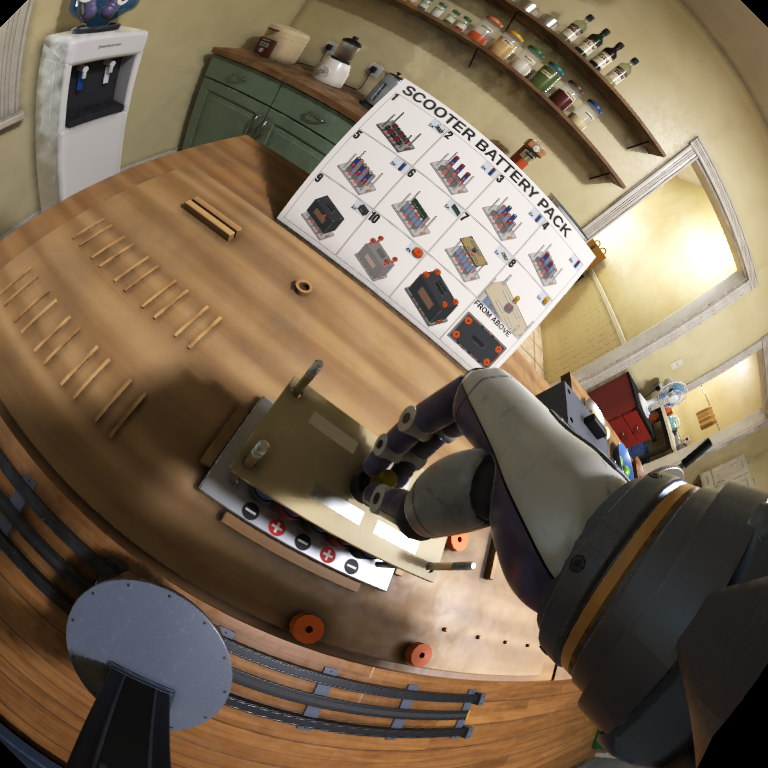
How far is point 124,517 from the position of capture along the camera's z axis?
0.546 feet

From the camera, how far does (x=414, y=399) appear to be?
1.282 ft

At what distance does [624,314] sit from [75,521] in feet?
12.16

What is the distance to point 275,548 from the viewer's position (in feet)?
0.72

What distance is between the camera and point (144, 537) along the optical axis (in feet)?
0.56

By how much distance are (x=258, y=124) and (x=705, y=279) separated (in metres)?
3.21

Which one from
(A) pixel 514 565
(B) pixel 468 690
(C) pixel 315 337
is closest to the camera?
(A) pixel 514 565

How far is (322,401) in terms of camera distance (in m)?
0.22

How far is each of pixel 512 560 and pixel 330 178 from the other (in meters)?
0.48

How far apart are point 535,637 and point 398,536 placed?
36.5 centimetres

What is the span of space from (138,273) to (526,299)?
1.718 ft

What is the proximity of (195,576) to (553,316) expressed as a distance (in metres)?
3.83

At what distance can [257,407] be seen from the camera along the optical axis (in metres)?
0.26

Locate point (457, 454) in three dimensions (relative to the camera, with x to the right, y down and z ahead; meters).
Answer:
(0.025, 0.024, 0.104)

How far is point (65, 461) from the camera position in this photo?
5.93 inches

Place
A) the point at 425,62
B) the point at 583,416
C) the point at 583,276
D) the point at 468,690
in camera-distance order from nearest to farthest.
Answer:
the point at 583,416, the point at 468,690, the point at 425,62, the point at 583,276

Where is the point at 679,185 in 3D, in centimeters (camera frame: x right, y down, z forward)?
(360.5, -242.2, 206.4)

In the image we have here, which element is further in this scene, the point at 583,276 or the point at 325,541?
the point at 583,276

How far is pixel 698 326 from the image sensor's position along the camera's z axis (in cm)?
143.5

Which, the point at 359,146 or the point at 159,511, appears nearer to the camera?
the point at 159,511

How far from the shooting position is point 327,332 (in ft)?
1.18

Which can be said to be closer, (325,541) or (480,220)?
(325,541)

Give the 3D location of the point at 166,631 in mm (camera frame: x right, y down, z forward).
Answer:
(-529, 602, 467)
